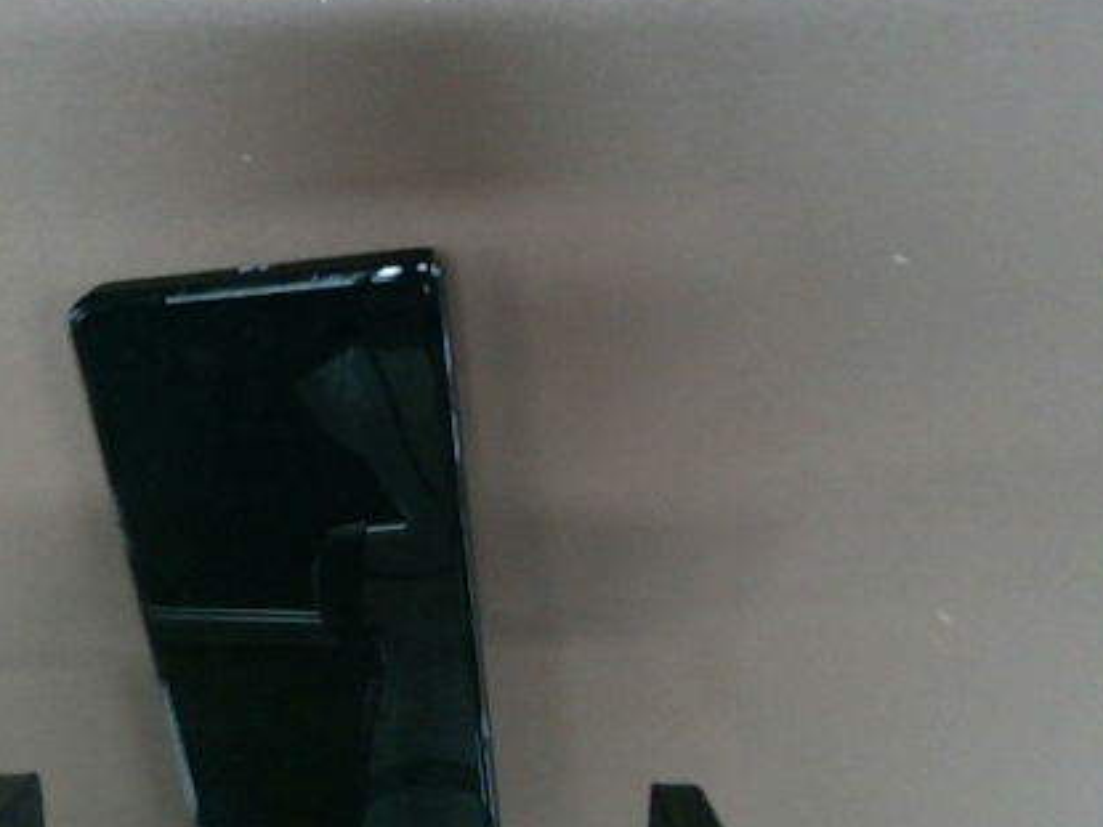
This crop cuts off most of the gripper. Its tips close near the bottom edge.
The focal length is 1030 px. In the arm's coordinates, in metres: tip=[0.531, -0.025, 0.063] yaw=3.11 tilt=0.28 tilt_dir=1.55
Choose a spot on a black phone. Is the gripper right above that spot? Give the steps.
Black phone: at (272, 400)
Spot straight below the gripper: (368, 606)
Offset right in the picture ≈ -0.017 m
Offset up in the picture ≈ 0.046 m
Picture right, in the arm's axes = (cos(yaw), sin(yaw)) = (cos(3.11), sin(3.11)) = (-1.000, 0.032)
Picture up, in the arm's axes = (-sin(yaw), cos(yaw)) = (-0.032, -1.000)
Move = offset right × picture right + offset up × picture up = -0.017 × (-1.000, 0.032) + 0.046 × (-0.032, -1.000) = (0.016, -0.047) m
New position = tip + move = (0.531, -0.025) + (0.016, -0.047) = (0.547, -0.072) m
Distance to move = √(0.016² + (-0.047)²) = 0.050 m
Lined up (within 0.02 m)? 0.050 ≥ 0.02, so no
